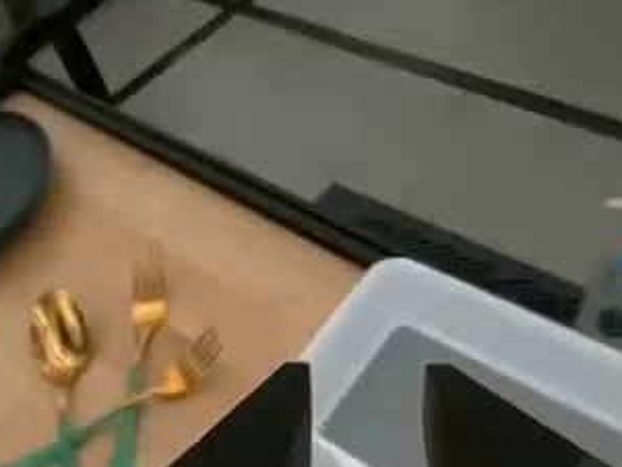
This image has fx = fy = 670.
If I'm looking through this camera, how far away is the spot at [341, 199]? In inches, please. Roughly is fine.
Estimated at 36 in.
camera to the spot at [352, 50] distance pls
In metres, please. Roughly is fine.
Maybe 2.12 m.
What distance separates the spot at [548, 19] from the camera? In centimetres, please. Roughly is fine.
It's 205 cm away.
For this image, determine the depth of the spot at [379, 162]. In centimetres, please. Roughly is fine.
Its depth is about 178 cm.
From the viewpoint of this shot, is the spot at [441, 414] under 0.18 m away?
Yes.
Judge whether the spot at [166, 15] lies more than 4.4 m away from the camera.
No.
